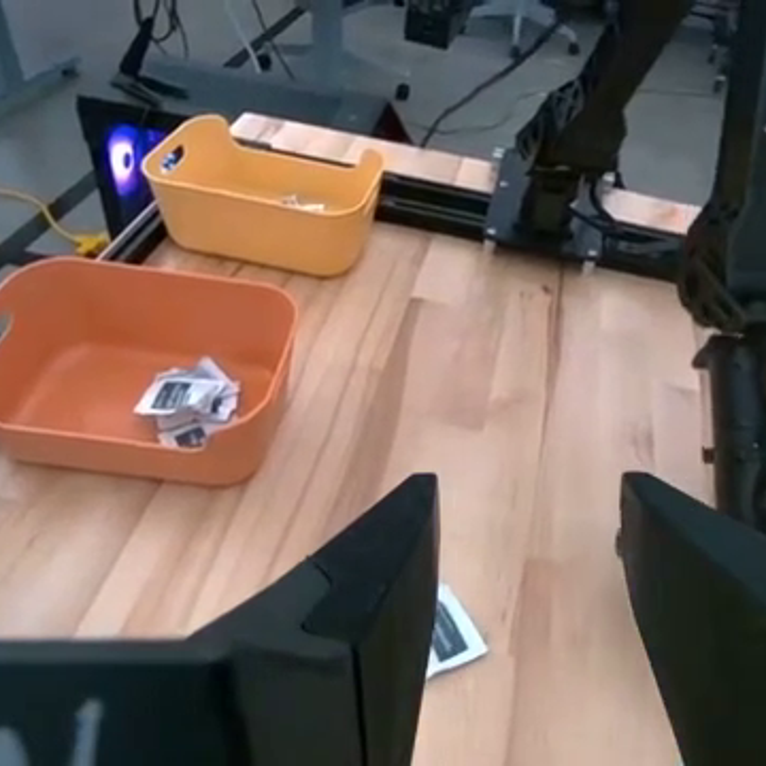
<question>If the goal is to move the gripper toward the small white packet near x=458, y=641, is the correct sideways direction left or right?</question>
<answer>Left</answer>
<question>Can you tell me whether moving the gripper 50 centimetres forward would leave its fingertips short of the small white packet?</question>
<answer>No</answer>
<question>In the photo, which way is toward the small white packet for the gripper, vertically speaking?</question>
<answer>Down</answer>
